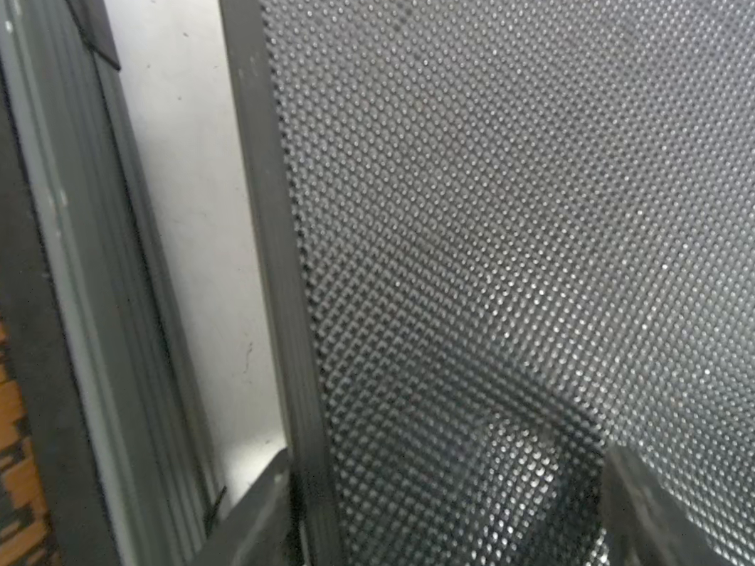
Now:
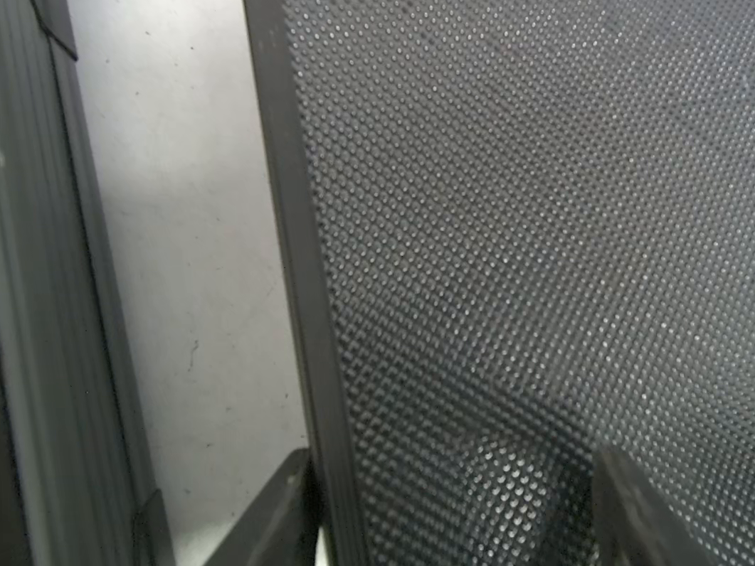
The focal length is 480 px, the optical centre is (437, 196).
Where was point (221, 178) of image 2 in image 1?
hidden
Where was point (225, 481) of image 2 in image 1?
hidden
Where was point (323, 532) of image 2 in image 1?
on the gripper
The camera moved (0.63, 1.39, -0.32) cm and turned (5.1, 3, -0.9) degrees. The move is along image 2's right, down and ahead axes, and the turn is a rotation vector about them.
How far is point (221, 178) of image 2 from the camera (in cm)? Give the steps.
Match in image 1: hidden, so can't triangulate
Depth by eye ≈ 15.9 cm
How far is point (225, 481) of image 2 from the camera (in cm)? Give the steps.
Match in image 1: hidden, so can't triangulate
Depth by eye ≈ 14.3 cm
